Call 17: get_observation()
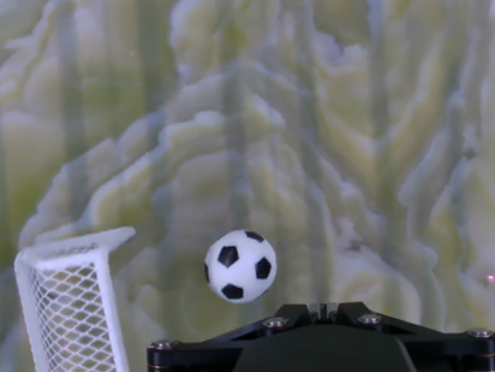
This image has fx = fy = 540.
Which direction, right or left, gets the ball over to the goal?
left
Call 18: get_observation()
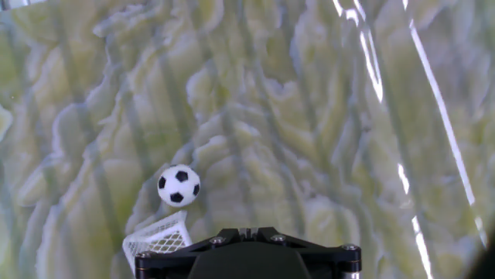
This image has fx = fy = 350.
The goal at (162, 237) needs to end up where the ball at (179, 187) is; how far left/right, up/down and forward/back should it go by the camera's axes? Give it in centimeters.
1 to the right, 3 up, 3 forward
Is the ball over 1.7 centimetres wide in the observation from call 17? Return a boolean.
true
